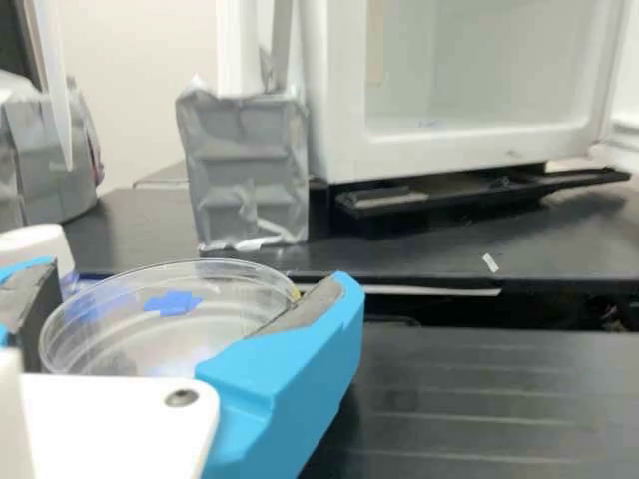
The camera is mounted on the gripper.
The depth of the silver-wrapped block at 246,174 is 12.8 in.
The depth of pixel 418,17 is 25.6 in.
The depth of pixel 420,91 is 27.0 in.
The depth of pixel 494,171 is 18.2 in.
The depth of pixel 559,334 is 8.2 in.
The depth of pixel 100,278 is 12.1 in.
